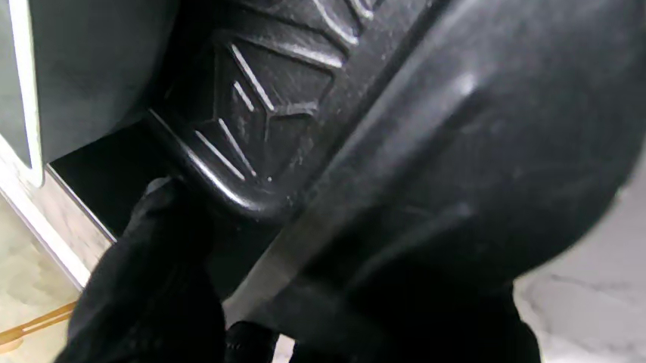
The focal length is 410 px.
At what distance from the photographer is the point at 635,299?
0.12m

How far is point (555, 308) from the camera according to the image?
0.14m

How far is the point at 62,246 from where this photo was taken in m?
0.47

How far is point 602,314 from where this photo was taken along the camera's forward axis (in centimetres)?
13.2

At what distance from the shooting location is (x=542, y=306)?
0.466ft

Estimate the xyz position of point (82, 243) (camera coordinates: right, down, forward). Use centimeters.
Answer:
(-26.0, 6.7, 41.8)

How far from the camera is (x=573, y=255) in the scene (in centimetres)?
12.8

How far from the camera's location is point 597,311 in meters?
0.13

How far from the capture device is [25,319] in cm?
61.6

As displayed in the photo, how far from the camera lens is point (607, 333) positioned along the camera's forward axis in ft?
0.44
